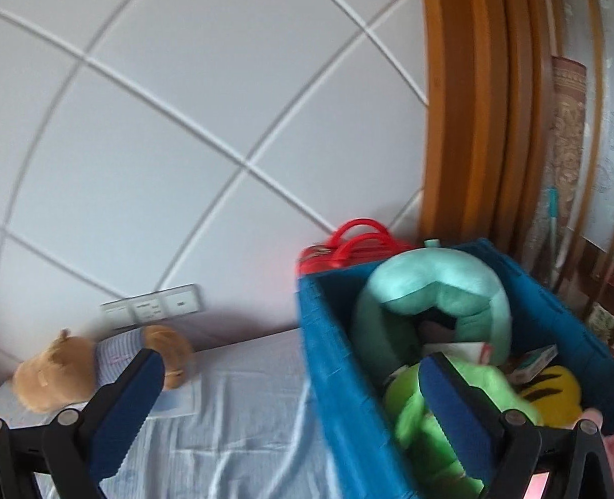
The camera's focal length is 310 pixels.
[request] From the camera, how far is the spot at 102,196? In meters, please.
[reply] 0.537
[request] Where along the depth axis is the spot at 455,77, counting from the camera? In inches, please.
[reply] 22.3
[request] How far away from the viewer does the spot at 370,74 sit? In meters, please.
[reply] 0.623
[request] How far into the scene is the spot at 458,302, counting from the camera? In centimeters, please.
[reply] 42.8
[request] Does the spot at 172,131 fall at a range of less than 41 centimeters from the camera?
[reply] no
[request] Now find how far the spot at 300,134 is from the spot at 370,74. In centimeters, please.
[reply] 22.7
